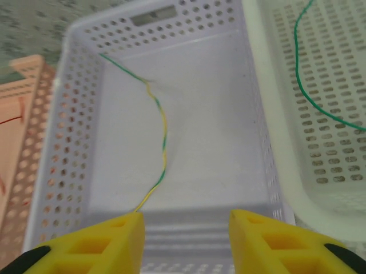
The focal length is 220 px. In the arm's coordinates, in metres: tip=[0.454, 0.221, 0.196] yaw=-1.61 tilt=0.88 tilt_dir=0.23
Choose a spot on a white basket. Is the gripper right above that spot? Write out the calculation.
White basket: at (343, 57)
Going straight down, the gripper lands at: (234, 226)
Offset right in the image ≈ 0.152 m
Offset up in the image ≈ 0.189 m
Image right, in the arm's axes = (cos(yaw), sin(yaw)) = (cos(-1.61), sin(-1.61)) = (-0.039, -0.999)
Image up, in the arm's axes = (-sin(yaw), cos(yaw)) = (0.999, -0.039)
Move = offset right × image right + offset up × image up = 0.152 × (-0.039, -0.999) + 0.189 × (0.999, -0.039) = (0.183, -0.159) m
Goal = tip + move = (0.454, 0.221) + (0.183, -0.159) = (0.637, 0.062) m
Distance to move = √(0.183² + (-0.159)²) = 0.242 m
Lined up (within 0.02 m)? 0.242 ≥ 0.02, so no
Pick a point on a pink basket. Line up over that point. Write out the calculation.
Pink basket: at (29, 171)
Going straight down, the gripper lands at: (234, 226)
Offset right in the image ≈ -0.244 m
Offset up in the image ≈ 0.068 m
Image right, in the arm's axes = (cos(yaw), sin(yaw)) = (cos(-1.61), sin(-1.61)) = (-0.039, -0.999)
Image up, in the arm's axes = (-sin(yaw), cos(yaw)) = (0.999, -0.039)
Move = offset right × image right + offset up × image up = -0.244 × (-0.039, -0.999) + 0.068 × (0.999, -0.039) = (0.077, 0.241) m
Goal = tip + move = (0.454, 0.221) + (0.077, 0.241) = (0.531, 0.462) m
Distance to move = √(0.077² + 0.241²) = 0.253 m
Lined up before the move (within 0.02 m)? 0.253 ≥ 0.02, so no
